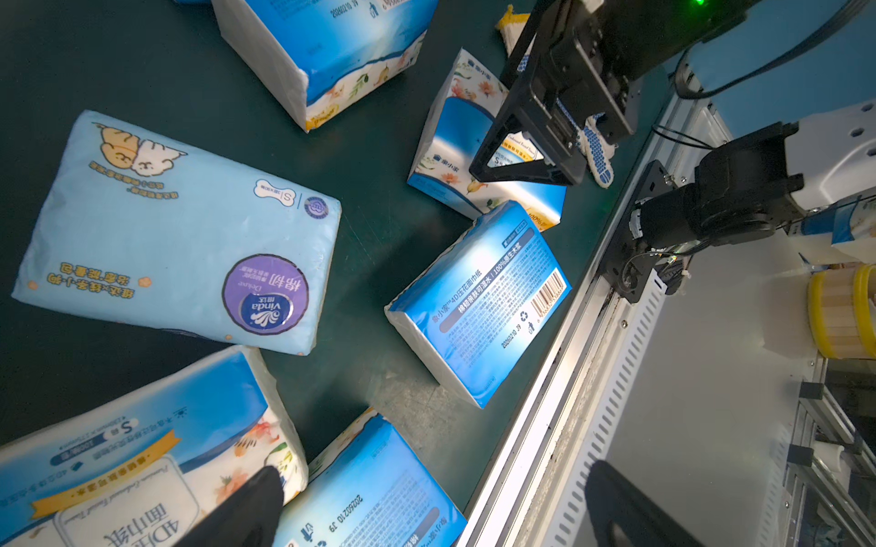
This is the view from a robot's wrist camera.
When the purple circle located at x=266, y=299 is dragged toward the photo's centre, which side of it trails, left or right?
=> Left.
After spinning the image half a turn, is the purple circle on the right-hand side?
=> Yes.
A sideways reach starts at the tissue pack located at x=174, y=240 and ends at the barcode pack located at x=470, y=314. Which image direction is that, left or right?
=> Right.
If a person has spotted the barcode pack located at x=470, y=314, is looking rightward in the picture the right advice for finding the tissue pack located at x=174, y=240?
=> No.
